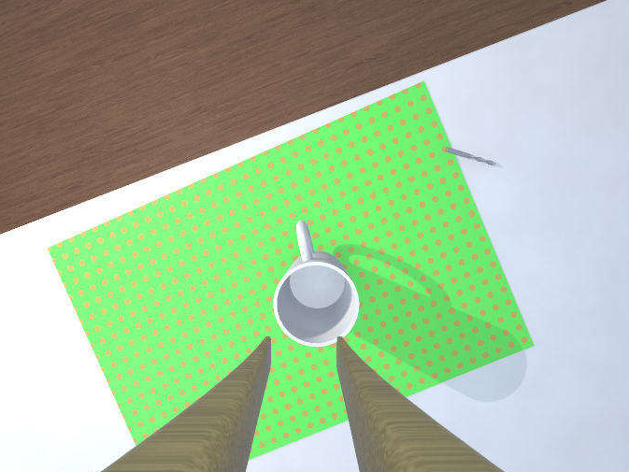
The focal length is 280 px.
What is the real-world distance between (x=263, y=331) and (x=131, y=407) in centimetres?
19.0

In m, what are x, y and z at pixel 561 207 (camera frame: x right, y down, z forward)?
(0.286, -0.033, 0.328)

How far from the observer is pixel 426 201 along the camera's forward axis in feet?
1.080

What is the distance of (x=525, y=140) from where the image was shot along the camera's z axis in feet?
1.070

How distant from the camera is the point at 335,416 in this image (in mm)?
338

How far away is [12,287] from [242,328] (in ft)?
0.950

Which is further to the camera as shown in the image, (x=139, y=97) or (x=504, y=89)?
(x=139, y=97)

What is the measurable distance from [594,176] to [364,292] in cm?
29.7

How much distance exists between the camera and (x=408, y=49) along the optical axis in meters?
1.006

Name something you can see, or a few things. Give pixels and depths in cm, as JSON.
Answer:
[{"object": "mug", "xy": [315, 296], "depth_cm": 33.1}]

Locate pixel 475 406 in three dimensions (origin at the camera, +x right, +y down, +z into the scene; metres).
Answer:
(0.192, 0.204, 0.336)

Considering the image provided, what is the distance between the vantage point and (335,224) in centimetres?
33.2

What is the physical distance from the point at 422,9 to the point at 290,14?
47.2 cm

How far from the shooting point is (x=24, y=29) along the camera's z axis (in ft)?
3.371

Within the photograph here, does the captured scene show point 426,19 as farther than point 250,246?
Yes

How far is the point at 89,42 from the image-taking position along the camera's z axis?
1025 mm

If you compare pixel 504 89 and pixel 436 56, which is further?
pixel 436 56

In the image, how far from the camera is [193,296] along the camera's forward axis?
337 mm
